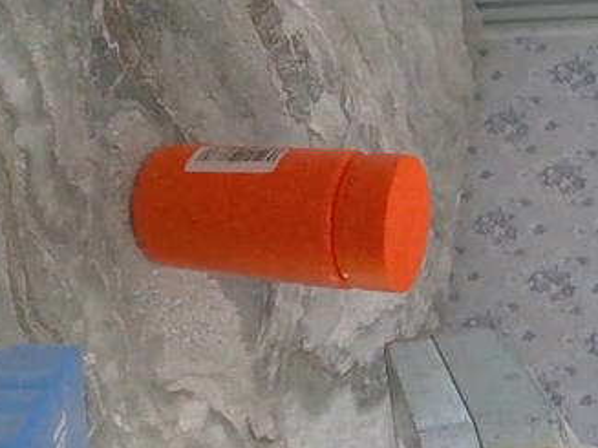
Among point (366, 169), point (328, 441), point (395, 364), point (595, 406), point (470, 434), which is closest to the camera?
point (470, 434)

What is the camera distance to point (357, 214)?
0.25 meters

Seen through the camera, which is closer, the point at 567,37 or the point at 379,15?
the point at 379,15

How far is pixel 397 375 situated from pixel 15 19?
177 millimetres

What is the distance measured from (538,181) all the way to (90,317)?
62.2cm

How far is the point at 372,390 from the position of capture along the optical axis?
566 millimetres

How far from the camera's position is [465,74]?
746mm

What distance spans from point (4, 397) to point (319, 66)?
353mm

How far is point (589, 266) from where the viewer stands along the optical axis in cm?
75.2

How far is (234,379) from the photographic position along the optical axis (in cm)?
37.3

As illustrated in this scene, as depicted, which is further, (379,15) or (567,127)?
(567,127)

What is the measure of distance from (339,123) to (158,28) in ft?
0.63

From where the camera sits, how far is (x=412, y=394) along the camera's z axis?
0.400 ft

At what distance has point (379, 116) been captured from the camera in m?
0.54

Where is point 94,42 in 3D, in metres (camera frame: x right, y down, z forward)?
(-0.076, -0.067, 0.265)

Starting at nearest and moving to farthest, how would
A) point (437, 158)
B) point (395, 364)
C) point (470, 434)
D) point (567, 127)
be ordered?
point (470, 434), point (395, 364), point (437, 158), point (567, 127)

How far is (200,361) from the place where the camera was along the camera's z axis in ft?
1.12

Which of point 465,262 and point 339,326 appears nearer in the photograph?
point 339,326

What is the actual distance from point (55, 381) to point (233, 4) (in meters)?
0.27

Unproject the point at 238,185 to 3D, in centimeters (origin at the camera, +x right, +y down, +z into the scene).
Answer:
(-2.3, -1.4, 26.9)

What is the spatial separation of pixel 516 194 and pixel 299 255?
0.59 metres

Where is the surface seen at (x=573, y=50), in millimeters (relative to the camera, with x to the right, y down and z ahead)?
(301, -190, 795)

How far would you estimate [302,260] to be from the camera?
25.9cm
